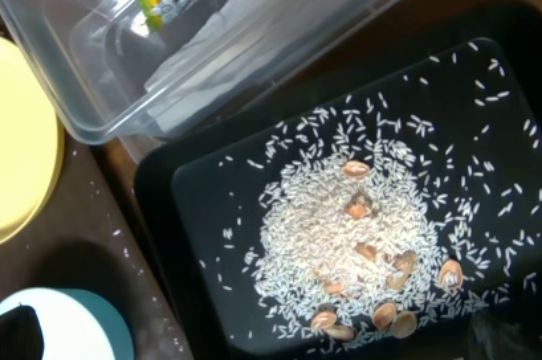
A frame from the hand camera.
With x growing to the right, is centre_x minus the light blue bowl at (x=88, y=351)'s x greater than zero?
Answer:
Yes
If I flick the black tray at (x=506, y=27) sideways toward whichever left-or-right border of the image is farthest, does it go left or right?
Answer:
Left
